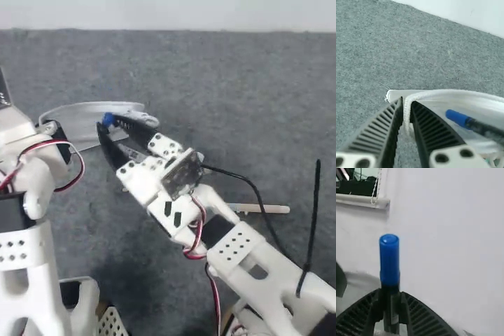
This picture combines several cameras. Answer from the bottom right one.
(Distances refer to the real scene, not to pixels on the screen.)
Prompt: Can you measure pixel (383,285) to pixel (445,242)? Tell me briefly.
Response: Somewhere around 37.8 cm.

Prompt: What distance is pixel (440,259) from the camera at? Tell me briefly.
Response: Roughly 50.6 cm.

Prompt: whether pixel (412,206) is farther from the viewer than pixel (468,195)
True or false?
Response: true

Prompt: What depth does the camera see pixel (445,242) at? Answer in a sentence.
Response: I'd estimate 48.8 cm.

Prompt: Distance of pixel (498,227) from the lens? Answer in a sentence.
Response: The depth is 41.0 cm.

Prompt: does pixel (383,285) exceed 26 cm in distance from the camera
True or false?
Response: false

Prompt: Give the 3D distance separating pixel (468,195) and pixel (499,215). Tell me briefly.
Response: Roughly 7.7 cm.

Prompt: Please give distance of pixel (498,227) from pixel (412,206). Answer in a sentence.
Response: I get 22.1 cm.

